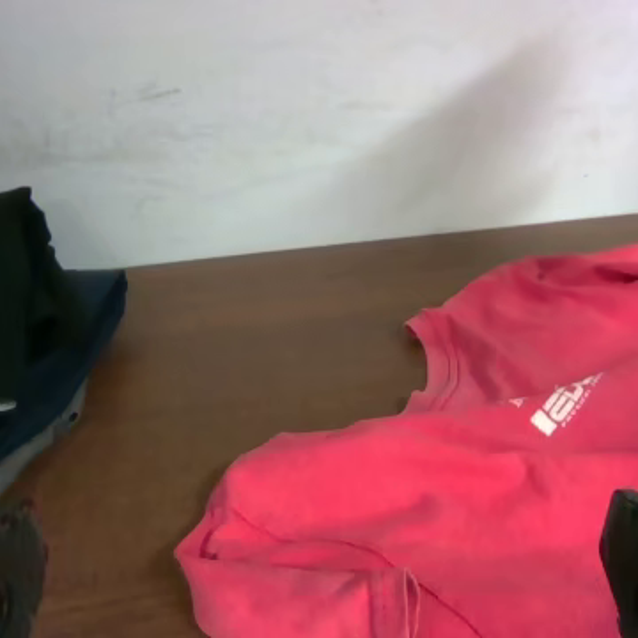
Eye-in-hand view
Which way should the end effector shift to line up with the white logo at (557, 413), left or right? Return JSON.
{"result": "right"}
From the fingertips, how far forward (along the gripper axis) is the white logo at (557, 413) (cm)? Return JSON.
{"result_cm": 23.8}
